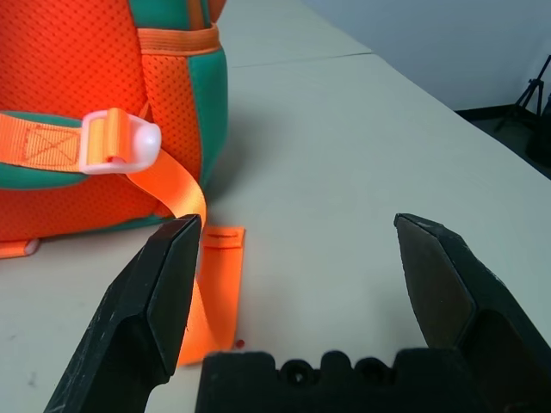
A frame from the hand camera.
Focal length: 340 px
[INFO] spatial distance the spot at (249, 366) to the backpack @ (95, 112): 0.148 m.
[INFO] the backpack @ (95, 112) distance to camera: 0.161 m.
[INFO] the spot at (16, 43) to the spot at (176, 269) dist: 0.139 m.
